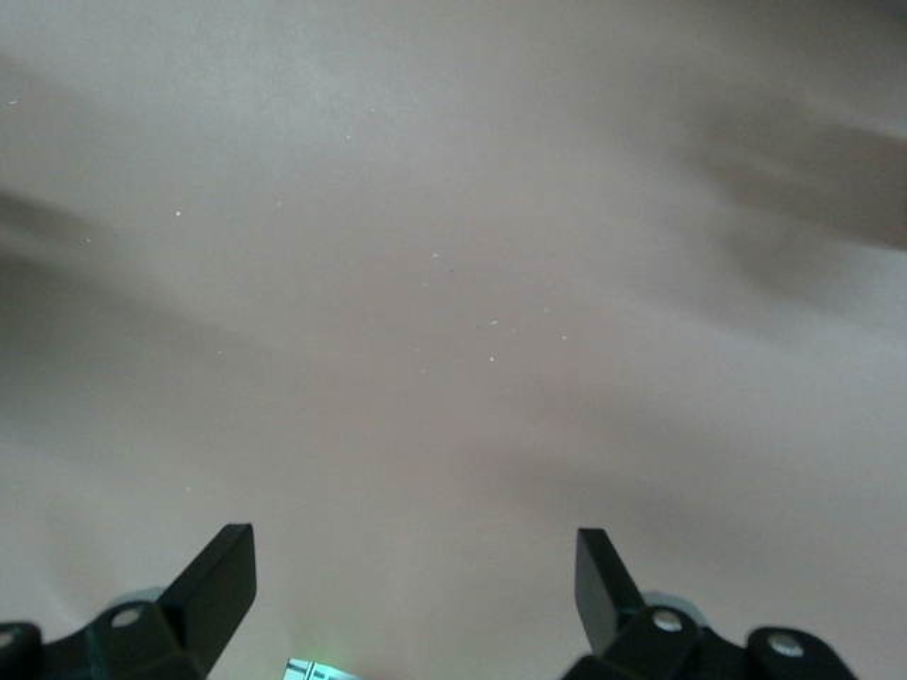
am i left of the bare brown table cover seen at [454, 284]
Return a boolean. True
Is the bare brown table cover seen at [454, 284] higher or lower than the gripper's aim point in the wrist camera, and by what distance? Up 7 centimetres.
